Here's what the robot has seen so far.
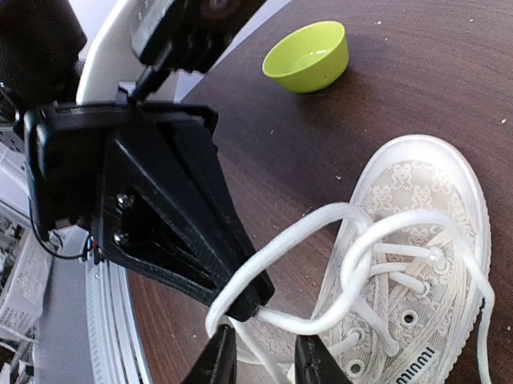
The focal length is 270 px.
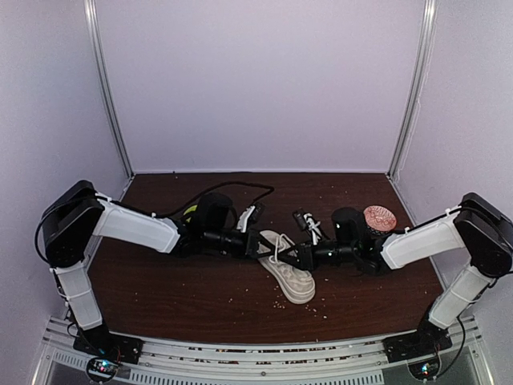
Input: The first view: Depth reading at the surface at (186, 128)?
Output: The surface at (186, 128) sits about 112 millimetres away.
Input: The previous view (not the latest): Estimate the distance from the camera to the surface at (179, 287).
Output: 98 millimetres or so.
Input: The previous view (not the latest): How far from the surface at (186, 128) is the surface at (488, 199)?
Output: Best guess: 196 millimetres.
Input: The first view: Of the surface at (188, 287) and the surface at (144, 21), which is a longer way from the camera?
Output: The surface at (188, 287).
